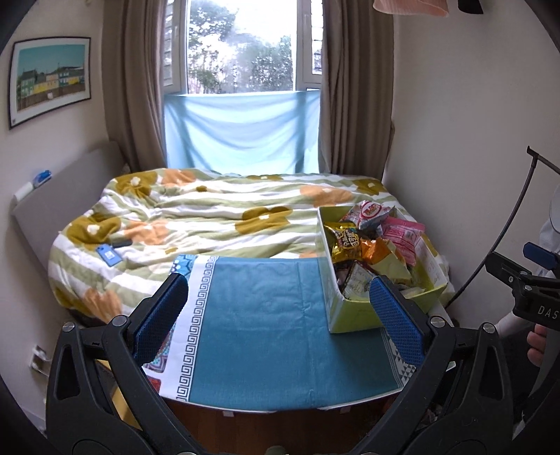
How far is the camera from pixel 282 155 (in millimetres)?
1705

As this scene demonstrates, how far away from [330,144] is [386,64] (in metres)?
0.813

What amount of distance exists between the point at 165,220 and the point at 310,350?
101.1 cm

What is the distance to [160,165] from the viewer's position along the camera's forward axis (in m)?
1.486

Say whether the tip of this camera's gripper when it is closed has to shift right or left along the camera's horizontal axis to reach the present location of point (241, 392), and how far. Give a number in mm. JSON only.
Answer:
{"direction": "left", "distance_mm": 72}

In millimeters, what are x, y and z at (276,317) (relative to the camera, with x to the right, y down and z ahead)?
(-10, 228, 448)

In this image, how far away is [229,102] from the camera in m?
1.456

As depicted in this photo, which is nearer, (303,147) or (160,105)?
(160,105)

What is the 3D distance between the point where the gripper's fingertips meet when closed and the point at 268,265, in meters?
0.466

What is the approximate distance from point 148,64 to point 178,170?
2.797ft

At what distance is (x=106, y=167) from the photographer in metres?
1.181

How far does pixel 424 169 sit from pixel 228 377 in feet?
4.511

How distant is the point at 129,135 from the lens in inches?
51.63

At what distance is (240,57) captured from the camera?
1.297 metres

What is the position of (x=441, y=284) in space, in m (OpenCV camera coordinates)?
(0.348, 0.148, 0.355)

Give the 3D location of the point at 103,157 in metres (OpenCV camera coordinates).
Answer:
(-1.307, -0.427, 1.151)

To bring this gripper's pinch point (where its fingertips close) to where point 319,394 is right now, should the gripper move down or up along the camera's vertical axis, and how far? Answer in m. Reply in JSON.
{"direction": "down", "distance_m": 0.290}

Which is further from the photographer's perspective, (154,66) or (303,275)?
(154,66)

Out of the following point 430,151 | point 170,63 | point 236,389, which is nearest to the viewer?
point 236,389

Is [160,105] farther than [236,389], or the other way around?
[160,105]

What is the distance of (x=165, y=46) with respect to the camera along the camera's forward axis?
3.611 feet

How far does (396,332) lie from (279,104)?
5.503 feet

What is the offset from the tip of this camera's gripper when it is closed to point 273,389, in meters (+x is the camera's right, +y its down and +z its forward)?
(-0.013, 0.285, 0.172)

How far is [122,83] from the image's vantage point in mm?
1049

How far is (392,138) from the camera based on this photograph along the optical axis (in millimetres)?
1448

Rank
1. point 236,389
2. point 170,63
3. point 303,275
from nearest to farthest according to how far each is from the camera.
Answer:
point 236,389, point 303,275, point 170,63

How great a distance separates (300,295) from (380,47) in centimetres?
174.7
